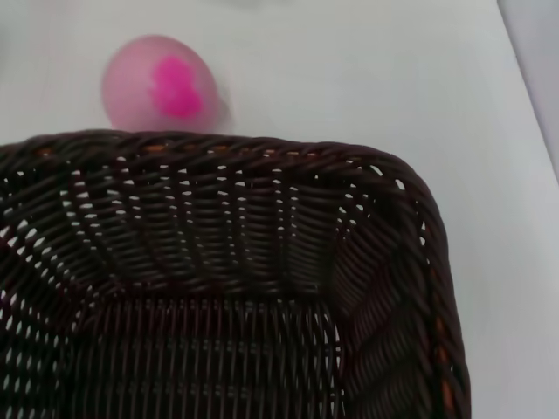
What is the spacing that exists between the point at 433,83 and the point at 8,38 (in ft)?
1.036

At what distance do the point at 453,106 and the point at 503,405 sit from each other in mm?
212

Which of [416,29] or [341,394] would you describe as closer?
[341,394]

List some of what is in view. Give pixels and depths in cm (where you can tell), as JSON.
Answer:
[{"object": "basket", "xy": [227, 288], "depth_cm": 34.2}, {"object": "peach", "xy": [162, 83]}]

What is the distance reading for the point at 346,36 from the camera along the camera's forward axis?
1.390 feet

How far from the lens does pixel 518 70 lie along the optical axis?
425 mm

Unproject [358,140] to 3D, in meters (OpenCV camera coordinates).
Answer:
(0.052, -0.050, 0.375)

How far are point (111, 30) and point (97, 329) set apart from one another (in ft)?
0.720

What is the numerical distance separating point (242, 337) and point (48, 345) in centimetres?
11.3

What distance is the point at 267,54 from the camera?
40.4 cm

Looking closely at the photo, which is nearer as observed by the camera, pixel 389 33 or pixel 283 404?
pixel 283 404

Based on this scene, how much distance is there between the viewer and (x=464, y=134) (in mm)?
388

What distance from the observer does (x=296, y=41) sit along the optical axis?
1.359 feet

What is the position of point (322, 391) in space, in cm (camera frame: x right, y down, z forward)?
(2.2, 10.8, 31.6)

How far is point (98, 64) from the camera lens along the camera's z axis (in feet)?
1.269

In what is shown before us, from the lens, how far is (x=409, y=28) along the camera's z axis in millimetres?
436

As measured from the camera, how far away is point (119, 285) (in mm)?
339
